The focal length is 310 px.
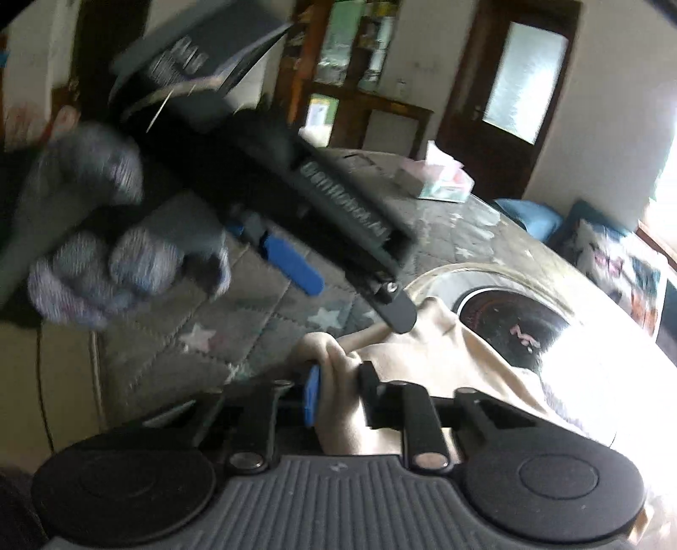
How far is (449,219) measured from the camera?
18.35 inches

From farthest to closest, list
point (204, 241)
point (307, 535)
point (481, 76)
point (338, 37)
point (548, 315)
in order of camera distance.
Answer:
point (338, 37) > point (481, 76) > point (548, 315) > point (204, 241) > point (307, 535)

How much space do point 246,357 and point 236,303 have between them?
5.2cm

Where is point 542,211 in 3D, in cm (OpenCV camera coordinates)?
(103.7, -41.8, 132.3)

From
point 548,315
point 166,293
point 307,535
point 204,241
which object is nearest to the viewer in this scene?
point 307,535

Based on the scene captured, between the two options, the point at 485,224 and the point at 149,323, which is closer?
the point at 149,323

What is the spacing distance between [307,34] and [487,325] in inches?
182.75

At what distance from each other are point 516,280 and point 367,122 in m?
2.863

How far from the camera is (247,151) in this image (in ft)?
0.308

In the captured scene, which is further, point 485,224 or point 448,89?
point 448,89

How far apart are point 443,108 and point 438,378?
2528mm

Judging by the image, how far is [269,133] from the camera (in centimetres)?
9.6

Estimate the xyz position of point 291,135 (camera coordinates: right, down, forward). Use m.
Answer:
(-0.017, -0.055, 0.099)

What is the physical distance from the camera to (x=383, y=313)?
0.171 m

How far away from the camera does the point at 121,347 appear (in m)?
0.170

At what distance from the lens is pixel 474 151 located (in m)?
2.134

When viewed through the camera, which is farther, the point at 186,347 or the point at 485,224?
the point at 485,224

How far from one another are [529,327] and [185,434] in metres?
0.336

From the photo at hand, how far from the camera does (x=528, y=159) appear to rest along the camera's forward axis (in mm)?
1680

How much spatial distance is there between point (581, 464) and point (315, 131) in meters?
4.526

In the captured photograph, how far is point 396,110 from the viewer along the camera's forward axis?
2106 millimetres

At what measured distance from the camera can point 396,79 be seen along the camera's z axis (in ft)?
7.499

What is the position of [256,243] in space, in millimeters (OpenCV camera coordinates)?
(-54, -33, 200)
